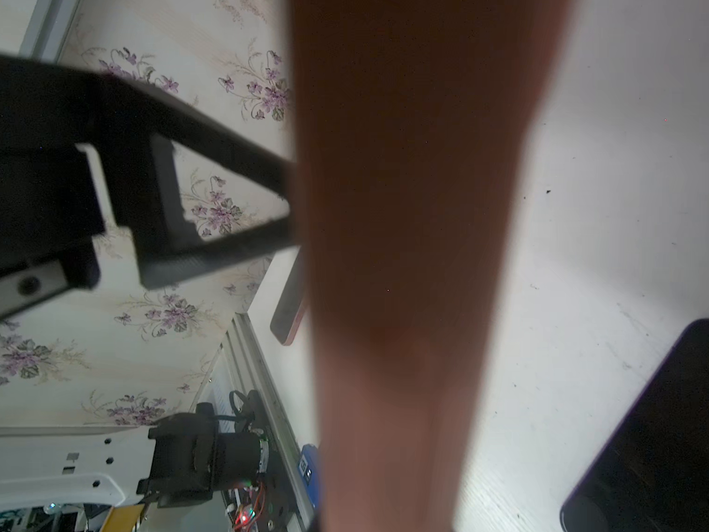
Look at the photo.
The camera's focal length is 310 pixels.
1. Which one is more distant from the lens: the spot at column 112, row 405 or the spot at column 207, row 470?
the spot at column 112, row 405
2. Which one is more distant from the lens: the spot at column 98, row 369 or the spot at column 26, row 66?
the spot at column 98, row 369
3. Which one is more distant from the lens: the spot at column 150, row 57 or the spot at column 494, row 388?
the spot at column 150, row 57
4. distance from camera to the spot at column 206, row 23? No need to be exact. Don't use digits.
fifty-two centimetres
5. In the actual world, the spot at column 98, row 369 is how far from the spot at column 112, row 405? No need to be exact. Don't use digits.
nine centimetres
